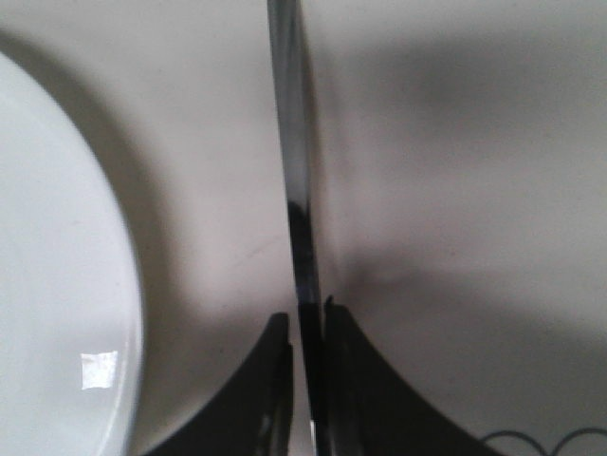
* **L/R of the white plate at <70, 301> w.r.t. gripper:** left
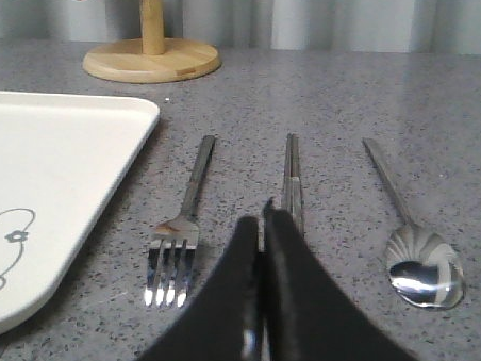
* **L/R of the spoon at <423, 264> w.r.t. gripper:** right
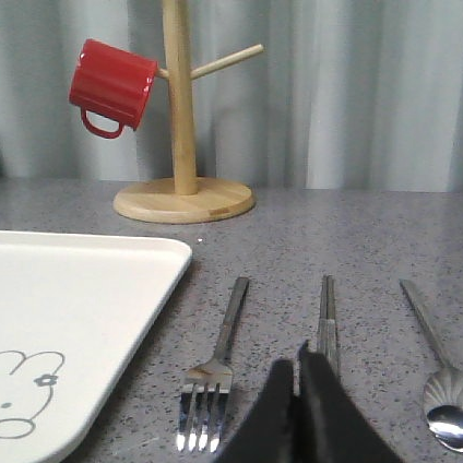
* **L/R of the steel fork at <210, 379> w.r.t. gripper:** left
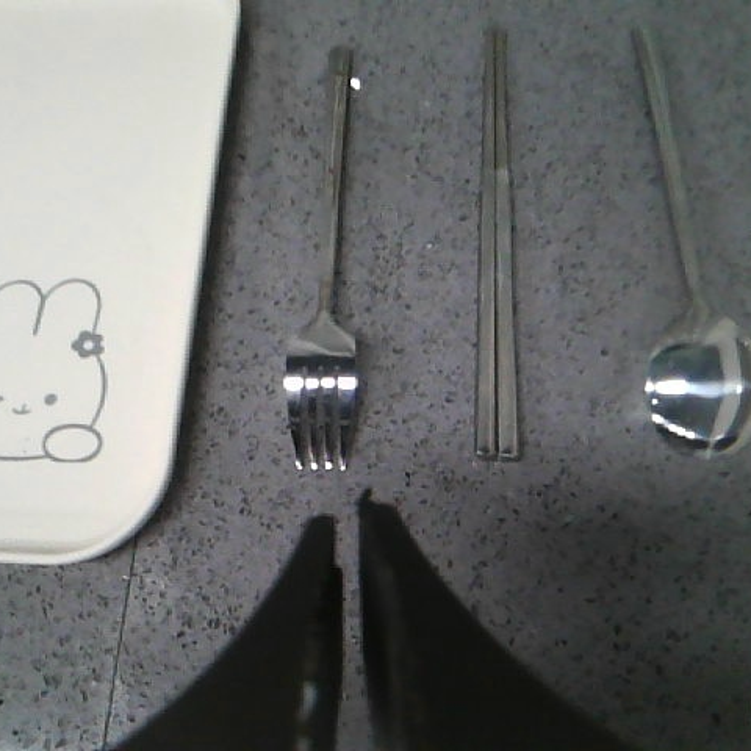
* **L/R of the spoon at <706, 366> w.r.t. gripper:** right
